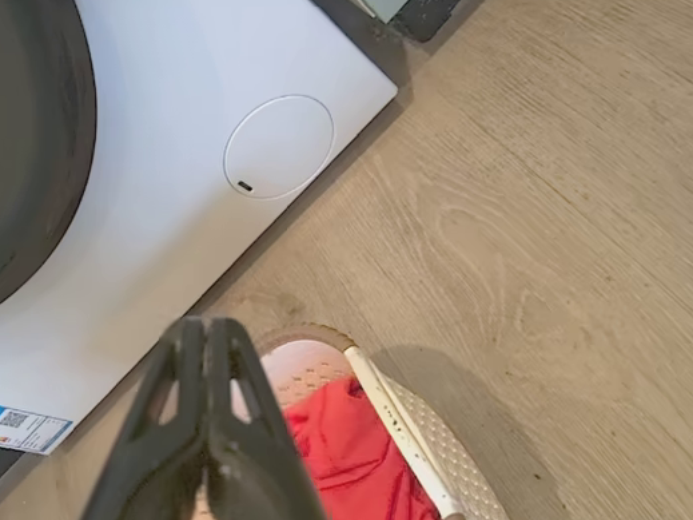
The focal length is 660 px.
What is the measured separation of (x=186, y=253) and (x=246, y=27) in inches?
9.40

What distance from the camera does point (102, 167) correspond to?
1.768 ft

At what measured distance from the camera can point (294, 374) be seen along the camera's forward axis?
50.0 centimetres

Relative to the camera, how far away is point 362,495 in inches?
19.06

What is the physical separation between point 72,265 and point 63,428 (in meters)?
0.27

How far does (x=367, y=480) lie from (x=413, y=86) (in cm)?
38.9

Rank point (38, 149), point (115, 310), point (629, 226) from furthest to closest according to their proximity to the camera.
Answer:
1. point (115, 310)
2. point (629, 226)
3. point (38, 149)

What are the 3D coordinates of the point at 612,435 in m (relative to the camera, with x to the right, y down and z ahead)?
(0.168, 0.113, 0.481)

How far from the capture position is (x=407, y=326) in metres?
0.59

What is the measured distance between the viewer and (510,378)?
1.735ft

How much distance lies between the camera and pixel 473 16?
26.60 inches

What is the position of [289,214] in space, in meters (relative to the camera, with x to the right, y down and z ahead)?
(-0.063, -0.049, 0.718)

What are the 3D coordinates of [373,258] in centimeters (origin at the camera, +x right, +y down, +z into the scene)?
(2.2, -0.2, 63.8)

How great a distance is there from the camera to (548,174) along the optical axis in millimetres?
571

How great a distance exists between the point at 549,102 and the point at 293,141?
0.720 ft

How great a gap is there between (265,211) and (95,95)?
0.25 meters

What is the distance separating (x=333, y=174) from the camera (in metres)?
0.71

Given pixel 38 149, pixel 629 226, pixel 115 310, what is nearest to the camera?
pixel 38 149

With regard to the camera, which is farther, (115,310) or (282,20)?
(115,310)

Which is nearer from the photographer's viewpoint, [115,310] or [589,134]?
[589,134]

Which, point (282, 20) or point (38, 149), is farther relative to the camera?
point (282, 20)

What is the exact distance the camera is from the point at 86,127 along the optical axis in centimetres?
46.7

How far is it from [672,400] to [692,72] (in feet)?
0.78
